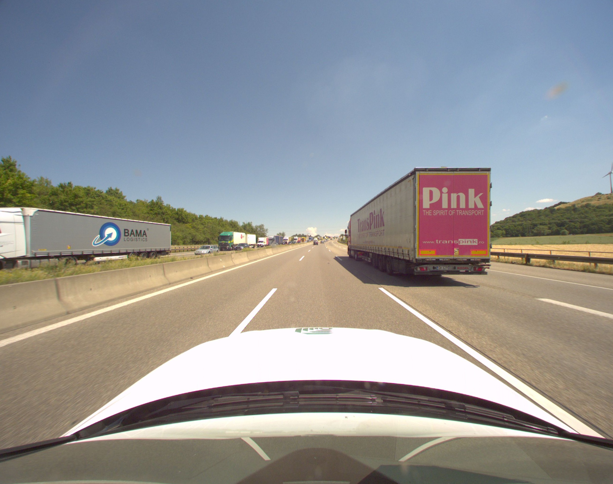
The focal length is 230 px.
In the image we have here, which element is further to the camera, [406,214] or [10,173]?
[10,173]

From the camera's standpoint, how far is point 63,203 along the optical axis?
38.0 meters

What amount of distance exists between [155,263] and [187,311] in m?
6.03

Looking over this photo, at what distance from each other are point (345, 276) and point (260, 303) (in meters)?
5.33

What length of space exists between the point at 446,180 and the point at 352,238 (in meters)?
13.7

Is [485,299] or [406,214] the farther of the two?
[406,214]

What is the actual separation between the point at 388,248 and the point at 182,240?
2448 inches

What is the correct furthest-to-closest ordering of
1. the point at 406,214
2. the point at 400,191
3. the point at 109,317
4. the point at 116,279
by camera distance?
the point at 400,191
the point at 406,214
the point at 116,279
the point at 109,317

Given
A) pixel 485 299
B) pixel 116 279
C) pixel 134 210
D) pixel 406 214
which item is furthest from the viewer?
pixel 134 210

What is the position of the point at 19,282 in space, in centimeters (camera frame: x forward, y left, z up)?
(545, 690, -98)

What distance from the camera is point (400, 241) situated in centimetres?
905

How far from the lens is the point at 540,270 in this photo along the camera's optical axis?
39.5ft

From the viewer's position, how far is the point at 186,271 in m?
10.1

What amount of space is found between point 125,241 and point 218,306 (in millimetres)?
22102

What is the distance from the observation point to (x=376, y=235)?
12.6 m

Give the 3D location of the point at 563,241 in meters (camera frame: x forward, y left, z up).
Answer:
(59.94, -66.12, -0.22)

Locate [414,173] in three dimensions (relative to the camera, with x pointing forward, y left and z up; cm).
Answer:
(775, -351, 224)

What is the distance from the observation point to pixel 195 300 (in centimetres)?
610

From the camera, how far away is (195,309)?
17.5ft

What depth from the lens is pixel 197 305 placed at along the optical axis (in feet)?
18.8

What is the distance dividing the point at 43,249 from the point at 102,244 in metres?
4.01

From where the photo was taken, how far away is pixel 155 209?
61503 mm

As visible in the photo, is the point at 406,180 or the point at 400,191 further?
the point at 400,191
